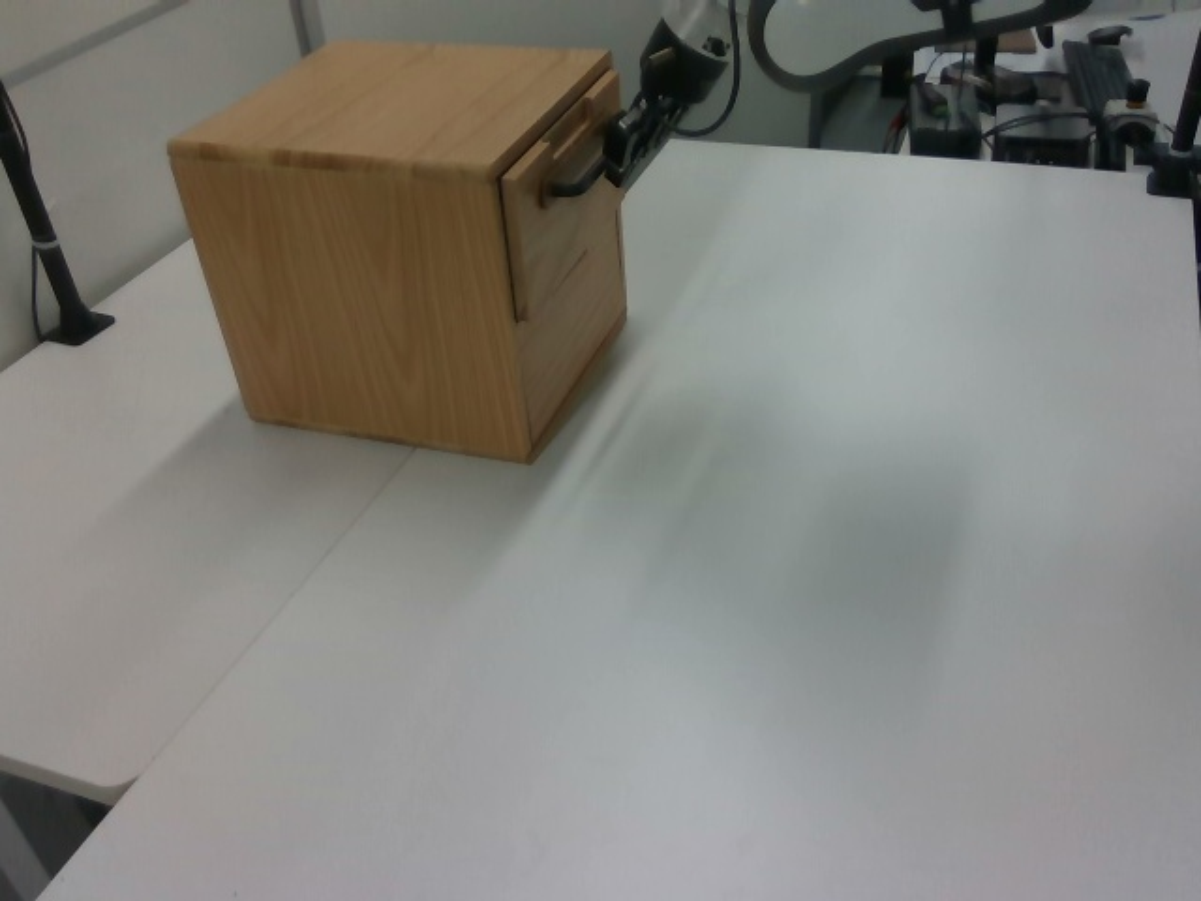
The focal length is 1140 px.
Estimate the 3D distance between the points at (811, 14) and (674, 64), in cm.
19.0
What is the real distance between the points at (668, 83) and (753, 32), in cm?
15.0
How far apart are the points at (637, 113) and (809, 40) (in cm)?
22.9
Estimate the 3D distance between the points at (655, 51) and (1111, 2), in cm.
38.8
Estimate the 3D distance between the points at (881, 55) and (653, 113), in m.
0.259
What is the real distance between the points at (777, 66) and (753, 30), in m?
0.036
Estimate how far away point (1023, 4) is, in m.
0.846
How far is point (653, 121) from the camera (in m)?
1.104
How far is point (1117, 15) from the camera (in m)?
0.870
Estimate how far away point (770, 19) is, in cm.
89.8
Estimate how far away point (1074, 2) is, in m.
0.841
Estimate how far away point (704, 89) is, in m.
1.069
